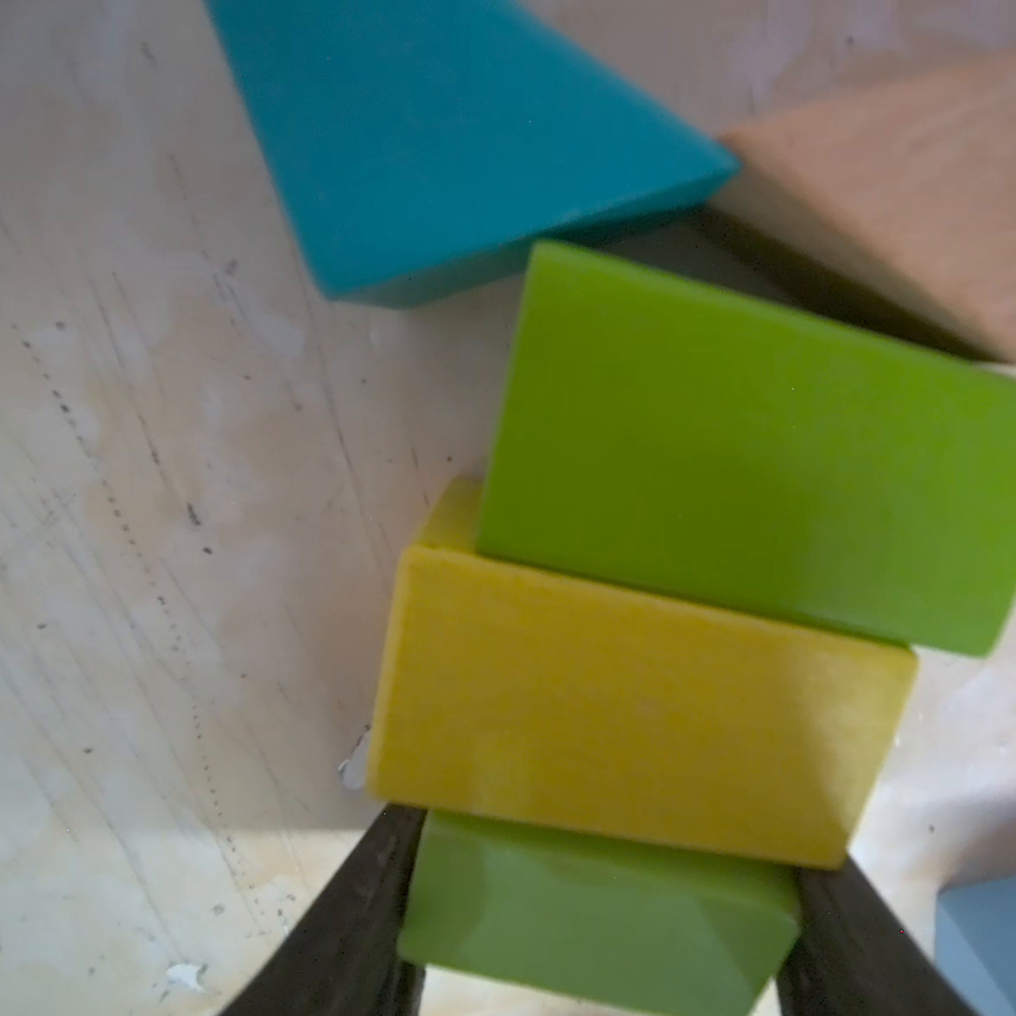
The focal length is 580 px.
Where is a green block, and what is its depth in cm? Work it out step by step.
Position in the image: (593, 917)
Opposite edges: (413, 875), (787, 955)
Size in pixels = sqrt((787 - 413)**2 + (955 - 875)**2) = 382 px
True size ~ 4.8 cm
Distance = focal length * true size / size in pixels = 580 * 4.8 / 382 = 7.3 cm
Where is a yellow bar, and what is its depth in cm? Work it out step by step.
Position in the image: (637, 708)
Opposite edges: (388, 623), (862, 810)
Size in pixels = sqrt((862 - 388)**2 + (810 - 623)**2) = 510 px
True size ~ 5.8 cm
Distance = focal length * true size / size in pixels = 580 * 5.8 / 510 = 6.6 cm
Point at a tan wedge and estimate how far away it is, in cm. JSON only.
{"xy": [1006, 180], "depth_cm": 5.6}
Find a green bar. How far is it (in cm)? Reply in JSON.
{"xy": [767, 459], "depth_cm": 5.7}
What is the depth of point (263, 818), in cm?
9.7
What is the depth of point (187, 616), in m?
0.087
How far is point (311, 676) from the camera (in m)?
0.091
